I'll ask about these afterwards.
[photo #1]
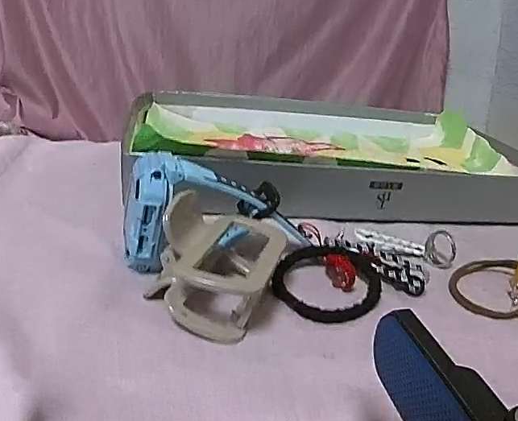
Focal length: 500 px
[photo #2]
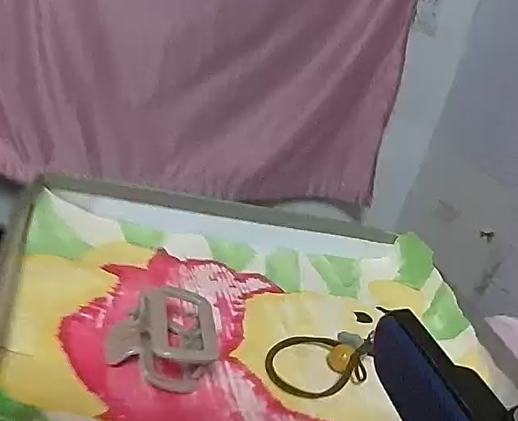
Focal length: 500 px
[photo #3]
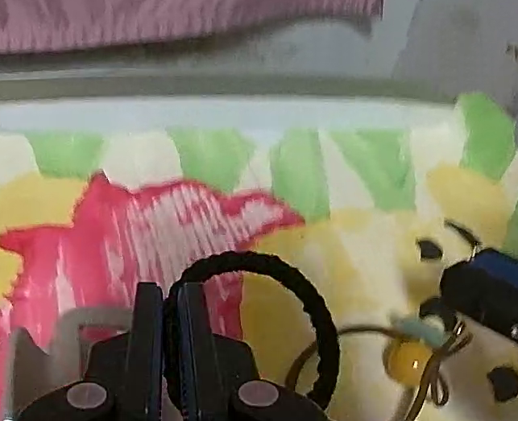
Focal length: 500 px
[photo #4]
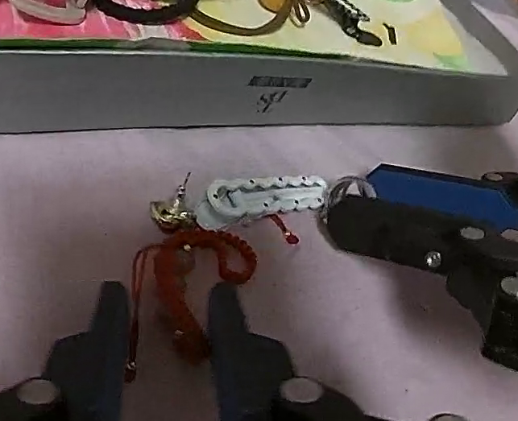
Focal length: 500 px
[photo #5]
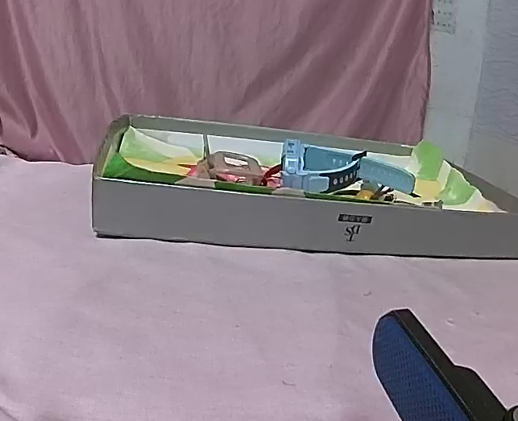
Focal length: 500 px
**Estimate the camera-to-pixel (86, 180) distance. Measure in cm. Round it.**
39

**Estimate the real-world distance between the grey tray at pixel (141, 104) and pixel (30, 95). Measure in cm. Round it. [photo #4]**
4

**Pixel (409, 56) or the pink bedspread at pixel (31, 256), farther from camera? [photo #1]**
pixel (409, 56)

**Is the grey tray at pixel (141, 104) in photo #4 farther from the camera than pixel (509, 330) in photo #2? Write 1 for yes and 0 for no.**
0

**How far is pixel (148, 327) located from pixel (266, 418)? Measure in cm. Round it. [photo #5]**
7

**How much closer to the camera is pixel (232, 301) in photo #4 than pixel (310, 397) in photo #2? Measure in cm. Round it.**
17

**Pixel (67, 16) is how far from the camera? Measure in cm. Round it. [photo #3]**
99

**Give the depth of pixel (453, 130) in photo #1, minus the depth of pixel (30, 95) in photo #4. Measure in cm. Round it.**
40

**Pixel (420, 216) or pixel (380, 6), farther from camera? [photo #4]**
pixel (380, 6)

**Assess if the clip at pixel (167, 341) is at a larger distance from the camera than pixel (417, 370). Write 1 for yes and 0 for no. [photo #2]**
1

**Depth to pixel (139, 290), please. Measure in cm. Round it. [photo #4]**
13

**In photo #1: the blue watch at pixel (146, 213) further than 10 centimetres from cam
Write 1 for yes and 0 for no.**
1

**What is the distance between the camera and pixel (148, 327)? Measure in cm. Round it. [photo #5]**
21

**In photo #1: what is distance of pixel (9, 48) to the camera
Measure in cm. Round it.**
120

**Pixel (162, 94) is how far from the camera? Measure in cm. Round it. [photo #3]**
25

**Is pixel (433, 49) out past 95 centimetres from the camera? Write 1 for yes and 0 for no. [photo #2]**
1

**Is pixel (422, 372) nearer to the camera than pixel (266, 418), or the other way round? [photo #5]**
pixel (422, 372)

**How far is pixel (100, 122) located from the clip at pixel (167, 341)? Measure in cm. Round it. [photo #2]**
105

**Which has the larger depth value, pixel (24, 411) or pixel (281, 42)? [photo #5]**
pixel (281, 42)

